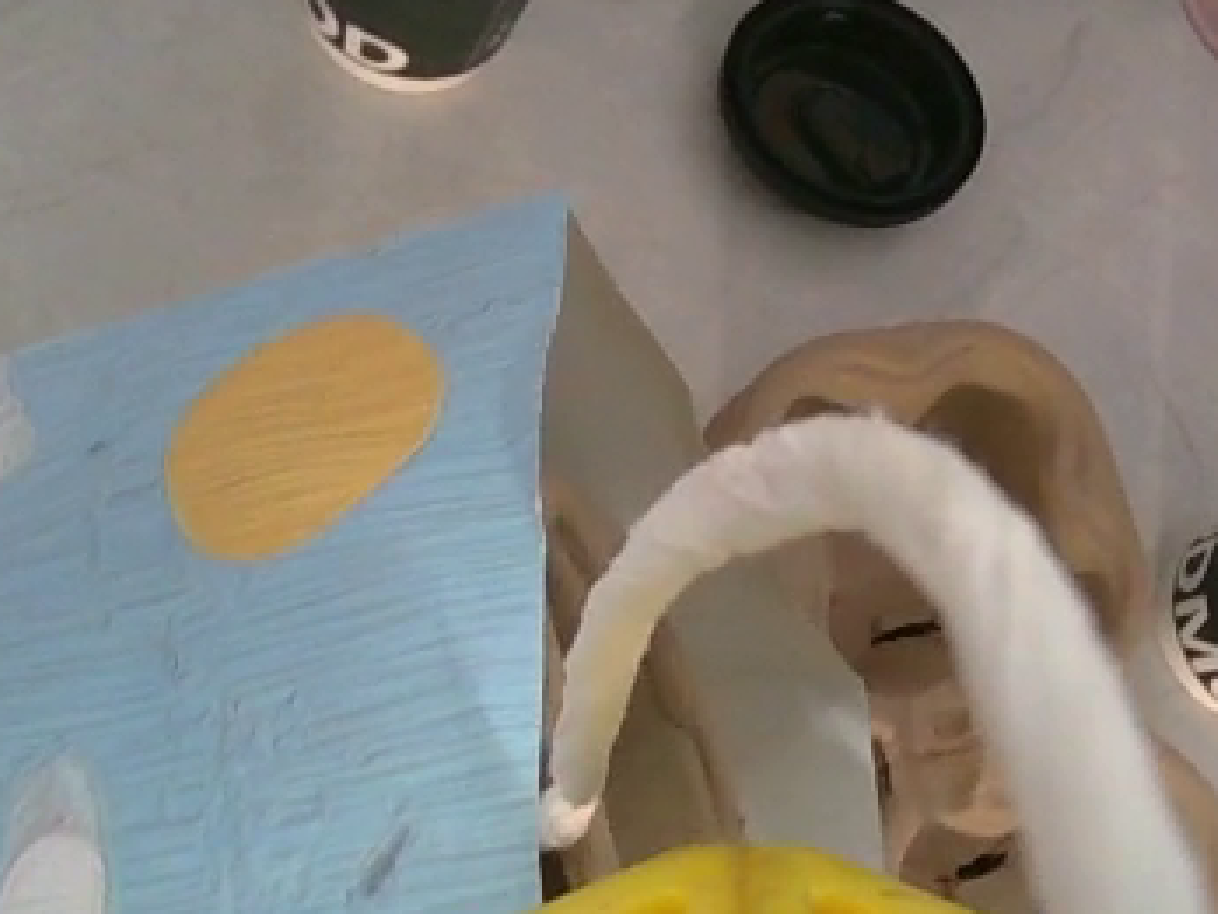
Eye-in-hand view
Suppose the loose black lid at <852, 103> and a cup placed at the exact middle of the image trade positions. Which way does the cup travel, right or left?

right

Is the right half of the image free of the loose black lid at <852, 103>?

no

